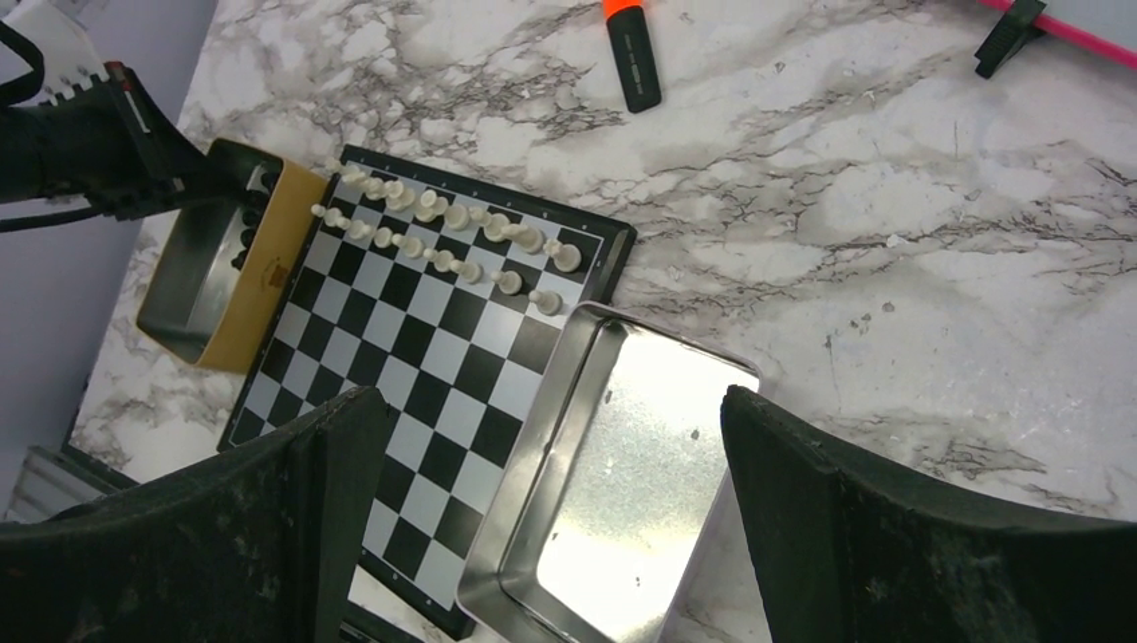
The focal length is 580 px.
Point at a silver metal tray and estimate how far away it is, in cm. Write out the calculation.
Location: (605, 501)
Endpoints: (513, 454), (701, 531)
Size in the image = sqrt((701 - 513)**2 + (531 - 454)**2) = 203 px
Physical size ~ 11.8 cm
Depth = focal length * physical size / size in the image = 580 * 11.8 / 203 = 33.7 cm
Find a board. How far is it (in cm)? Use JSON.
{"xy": [385, 324], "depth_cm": 43.4}
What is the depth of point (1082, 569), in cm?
4.6
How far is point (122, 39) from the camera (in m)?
0.64
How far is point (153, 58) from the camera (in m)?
0.66
